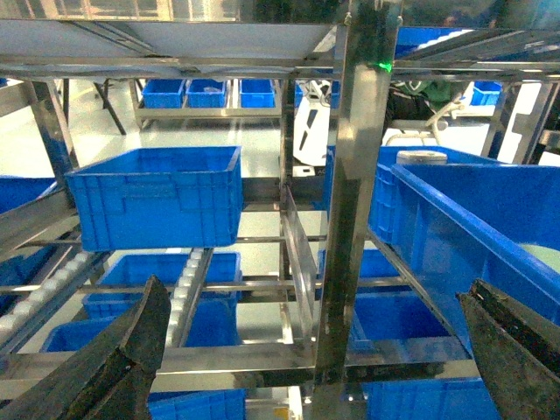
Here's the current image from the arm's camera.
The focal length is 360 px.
Input: Depth estimate for the point at <150, 293>, please. Answer in centimeters.
Output: 9.2 cm
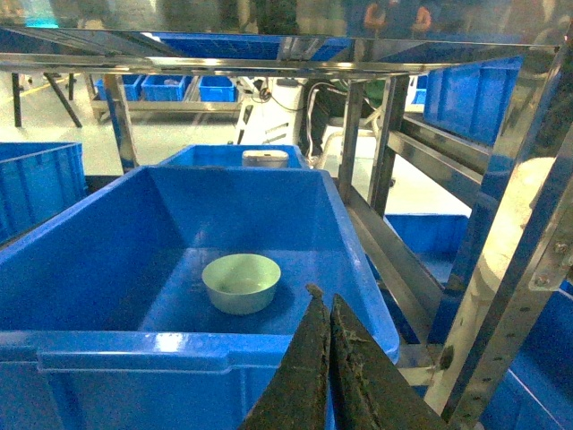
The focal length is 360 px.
Input: Depth estimate for the green bowl at <241, 282>, please. Answer in centimeters.
Output: 60.0 cm
